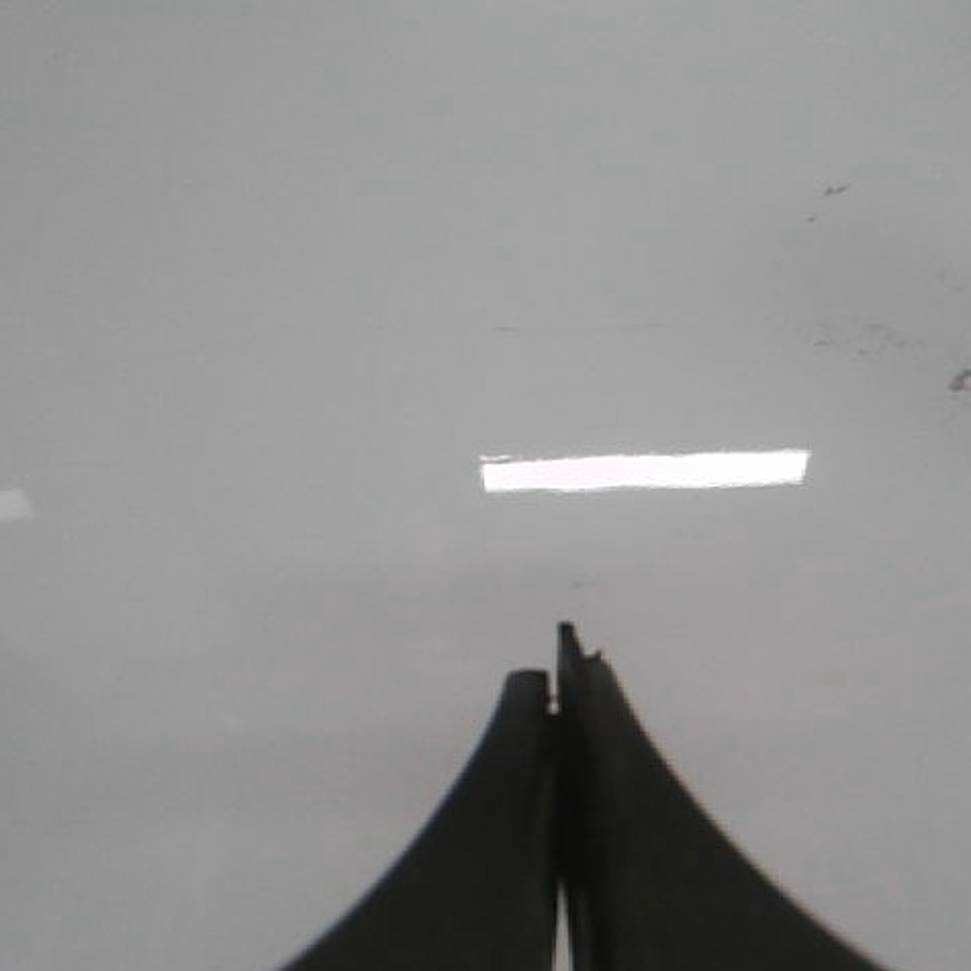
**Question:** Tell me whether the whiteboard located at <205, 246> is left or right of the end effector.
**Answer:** Easy: left.

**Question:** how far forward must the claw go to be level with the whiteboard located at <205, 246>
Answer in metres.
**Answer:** Close to 0.307 metres.

